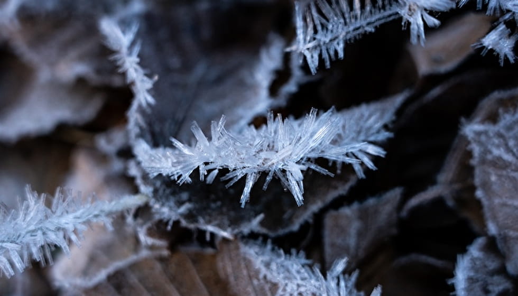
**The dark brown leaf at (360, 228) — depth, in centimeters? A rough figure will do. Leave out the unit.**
13

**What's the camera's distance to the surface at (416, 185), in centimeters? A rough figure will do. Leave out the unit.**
13

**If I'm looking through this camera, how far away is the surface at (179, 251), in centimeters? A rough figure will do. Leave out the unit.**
12

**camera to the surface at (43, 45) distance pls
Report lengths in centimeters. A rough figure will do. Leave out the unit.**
16

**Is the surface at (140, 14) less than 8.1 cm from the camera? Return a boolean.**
false

